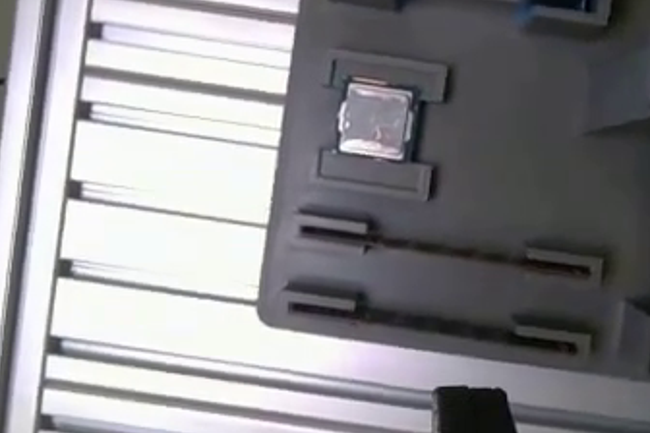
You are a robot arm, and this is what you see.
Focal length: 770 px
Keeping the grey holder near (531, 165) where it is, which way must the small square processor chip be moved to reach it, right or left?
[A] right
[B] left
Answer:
[A]
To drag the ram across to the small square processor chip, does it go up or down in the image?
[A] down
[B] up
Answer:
[B]
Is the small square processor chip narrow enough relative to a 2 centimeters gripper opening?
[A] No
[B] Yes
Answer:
[A]
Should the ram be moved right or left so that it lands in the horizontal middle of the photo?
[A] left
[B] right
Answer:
[A]
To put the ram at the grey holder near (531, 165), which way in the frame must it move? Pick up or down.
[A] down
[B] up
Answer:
[B]
